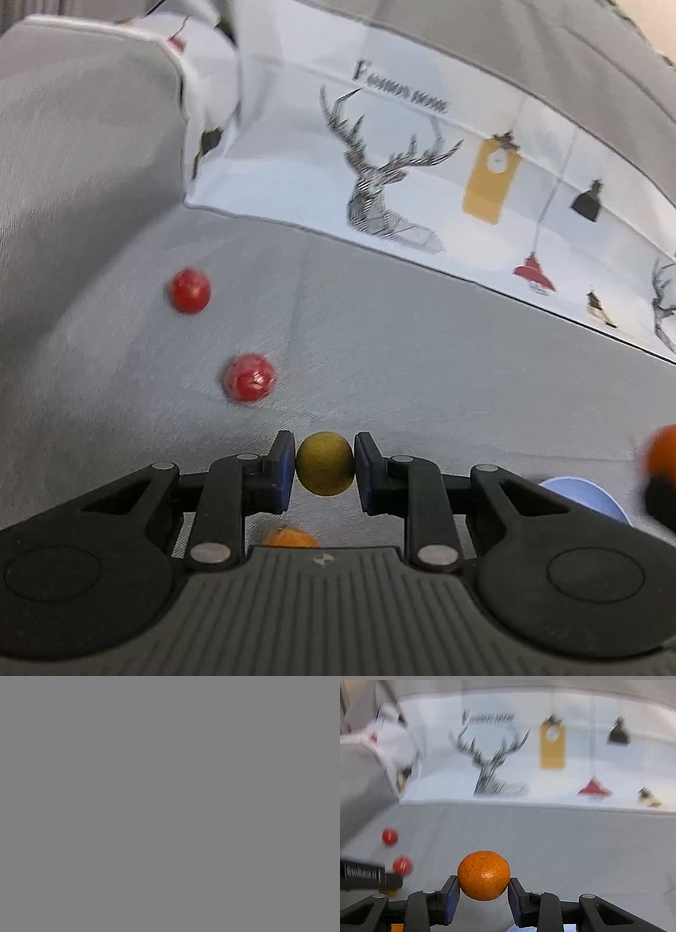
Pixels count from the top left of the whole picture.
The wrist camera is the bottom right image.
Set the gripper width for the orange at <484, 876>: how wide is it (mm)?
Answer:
Maybe 33mm.
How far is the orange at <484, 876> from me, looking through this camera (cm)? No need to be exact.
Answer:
It's 13cm away.
